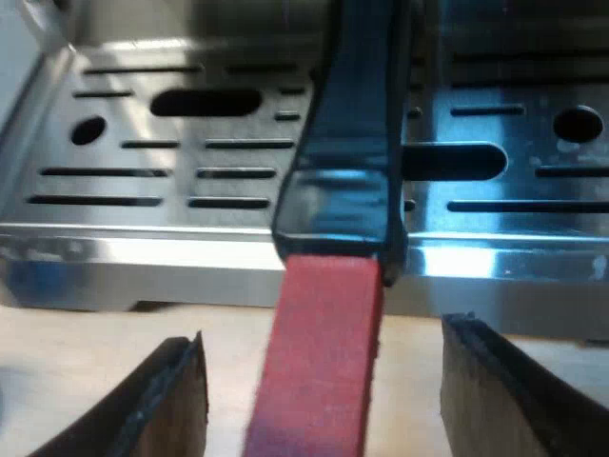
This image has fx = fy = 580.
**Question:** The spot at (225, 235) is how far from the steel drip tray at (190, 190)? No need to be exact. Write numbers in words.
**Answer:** Three centimetres

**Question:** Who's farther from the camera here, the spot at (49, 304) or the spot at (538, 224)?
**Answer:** The spot at (49, 304)

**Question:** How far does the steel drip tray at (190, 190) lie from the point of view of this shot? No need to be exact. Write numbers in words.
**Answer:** Twenty-six centimetres

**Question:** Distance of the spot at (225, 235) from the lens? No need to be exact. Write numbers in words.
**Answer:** Twenty-four centimetres

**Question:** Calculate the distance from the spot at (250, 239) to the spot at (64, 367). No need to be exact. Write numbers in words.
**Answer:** Twelve centimetres

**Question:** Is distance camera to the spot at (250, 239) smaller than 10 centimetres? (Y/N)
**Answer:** N

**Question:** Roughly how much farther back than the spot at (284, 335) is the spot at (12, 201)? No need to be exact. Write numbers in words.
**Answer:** Sixteen centimetres

